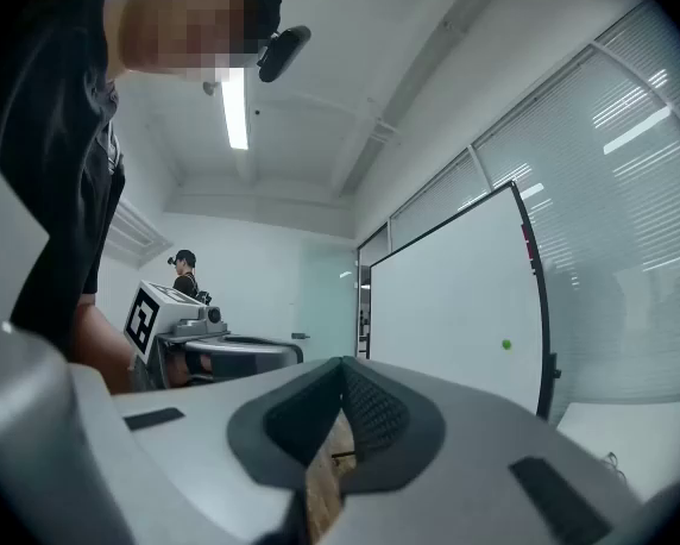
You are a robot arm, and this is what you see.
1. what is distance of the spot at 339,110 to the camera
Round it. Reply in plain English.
I'd say 6 ft.
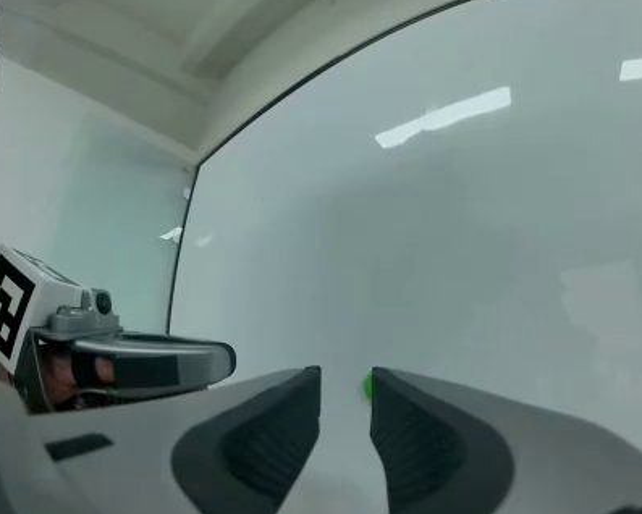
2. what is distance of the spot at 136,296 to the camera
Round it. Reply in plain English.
I'd say 5 ft.
